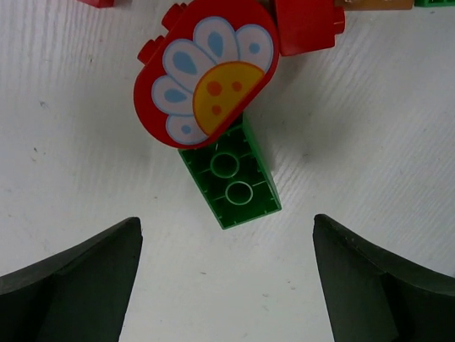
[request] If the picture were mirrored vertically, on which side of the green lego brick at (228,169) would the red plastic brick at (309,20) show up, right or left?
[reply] Right.
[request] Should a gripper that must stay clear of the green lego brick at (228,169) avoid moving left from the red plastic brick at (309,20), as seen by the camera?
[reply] Yes.
